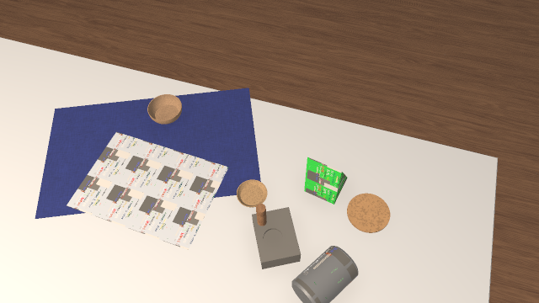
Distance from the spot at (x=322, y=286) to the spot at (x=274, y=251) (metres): 0.120
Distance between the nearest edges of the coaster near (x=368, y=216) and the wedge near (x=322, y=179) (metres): 0.027
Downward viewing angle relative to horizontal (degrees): 57
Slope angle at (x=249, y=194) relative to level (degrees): 0
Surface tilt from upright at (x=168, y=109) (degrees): 90
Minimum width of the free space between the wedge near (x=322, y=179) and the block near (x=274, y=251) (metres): 0.068
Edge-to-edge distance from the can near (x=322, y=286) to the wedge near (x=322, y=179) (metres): 0.112
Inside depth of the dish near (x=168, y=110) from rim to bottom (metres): 0.027
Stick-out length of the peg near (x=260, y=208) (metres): 0.064
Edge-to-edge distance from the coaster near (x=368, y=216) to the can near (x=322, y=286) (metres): 0.081
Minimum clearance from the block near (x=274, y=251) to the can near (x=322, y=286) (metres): 0.026
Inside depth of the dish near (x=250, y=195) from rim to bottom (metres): 0.008
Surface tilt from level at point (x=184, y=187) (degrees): 0
